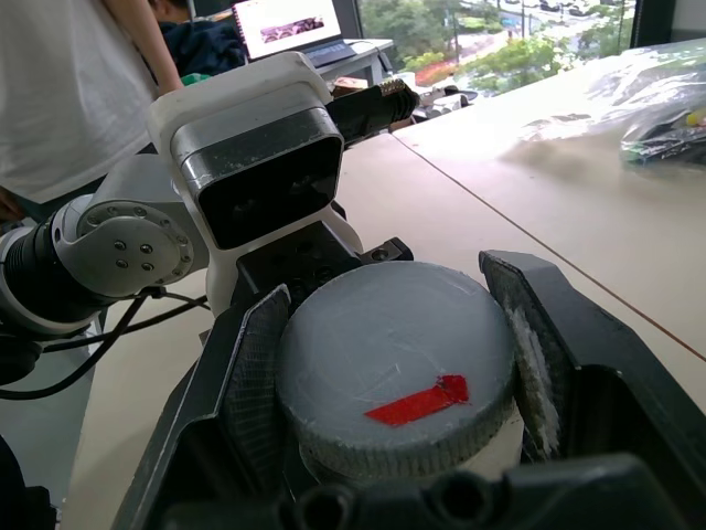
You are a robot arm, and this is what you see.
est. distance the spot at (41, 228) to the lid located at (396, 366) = 22 centimeters.
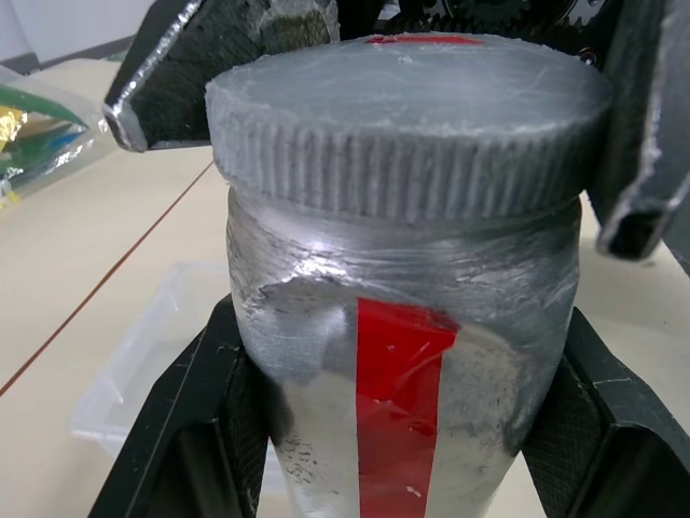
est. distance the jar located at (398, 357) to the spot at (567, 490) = 4 centimeters.
